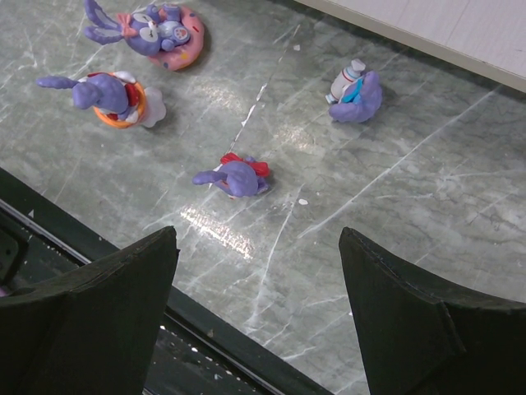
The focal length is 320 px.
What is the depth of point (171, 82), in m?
0.32
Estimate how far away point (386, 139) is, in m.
0.28
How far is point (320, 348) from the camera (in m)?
0.29
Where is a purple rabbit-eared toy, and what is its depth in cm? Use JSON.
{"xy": [149, 34], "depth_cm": 27.8}
